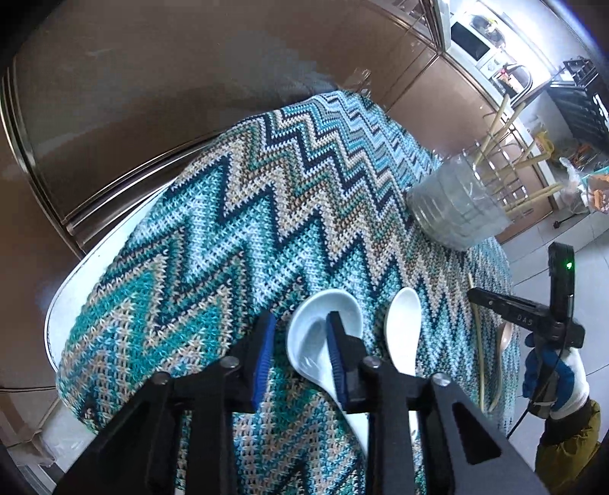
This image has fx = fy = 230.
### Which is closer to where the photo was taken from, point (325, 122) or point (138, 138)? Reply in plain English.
In this photo, of point (325, 122) and point (138, 138), the one closer to the camera is point (138, 138).

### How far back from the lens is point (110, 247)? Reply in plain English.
Seen from the camera, point (110, 247) lies at a depth of 98mm.

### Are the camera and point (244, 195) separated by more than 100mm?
yes

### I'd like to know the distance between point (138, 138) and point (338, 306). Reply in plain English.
Point (138, 138) and point (338, 306) sit about 188mm from each other.

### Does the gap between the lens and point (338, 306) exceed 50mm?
yes

